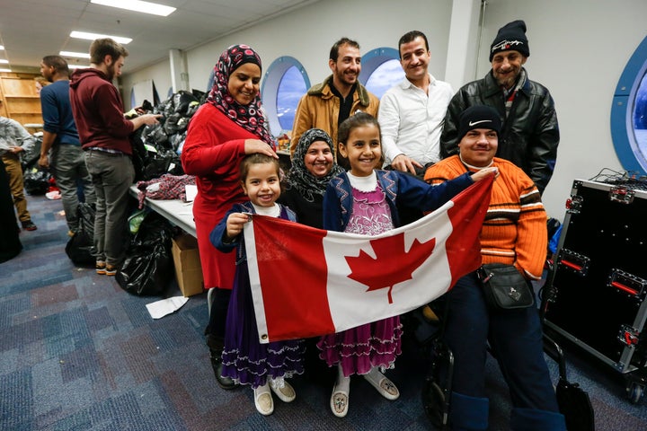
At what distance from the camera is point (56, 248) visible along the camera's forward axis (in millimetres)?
3604

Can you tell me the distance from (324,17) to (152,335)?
4.91m

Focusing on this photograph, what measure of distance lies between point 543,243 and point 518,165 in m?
0.59

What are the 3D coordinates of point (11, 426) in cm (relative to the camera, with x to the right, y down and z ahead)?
(-142, 96, 147)

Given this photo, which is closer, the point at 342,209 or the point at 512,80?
the point at 342,209

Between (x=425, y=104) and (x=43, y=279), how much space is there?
3477 millimetres

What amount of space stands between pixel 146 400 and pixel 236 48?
5.79 feet

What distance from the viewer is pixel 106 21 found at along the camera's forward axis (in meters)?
6.33

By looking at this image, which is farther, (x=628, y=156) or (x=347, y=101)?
(x=628, y=156)

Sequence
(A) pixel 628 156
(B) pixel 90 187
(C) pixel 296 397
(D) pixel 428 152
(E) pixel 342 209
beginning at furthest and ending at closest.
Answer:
(B) pixel 90 187, (A) pixel 628 156, (D) pixel 428 152, (C) pixel 296 397, (E) pixel 342 209

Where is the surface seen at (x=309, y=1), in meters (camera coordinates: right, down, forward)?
(-0.22, -3.33, 5.03)

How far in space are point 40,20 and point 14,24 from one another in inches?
33.9

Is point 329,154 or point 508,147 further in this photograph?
point 508,147

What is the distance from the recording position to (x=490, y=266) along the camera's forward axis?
56.4 inches

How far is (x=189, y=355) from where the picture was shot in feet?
6.45

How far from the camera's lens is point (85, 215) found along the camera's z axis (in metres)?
3.20

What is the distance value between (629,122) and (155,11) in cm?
687

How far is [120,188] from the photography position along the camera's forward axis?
2.81 metres

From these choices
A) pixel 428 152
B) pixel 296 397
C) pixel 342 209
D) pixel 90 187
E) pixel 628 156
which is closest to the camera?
pixel 342 209

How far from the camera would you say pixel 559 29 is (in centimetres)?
288

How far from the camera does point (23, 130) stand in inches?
154

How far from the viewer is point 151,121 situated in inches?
115

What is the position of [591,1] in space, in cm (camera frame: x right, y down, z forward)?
(221, -177, 267)
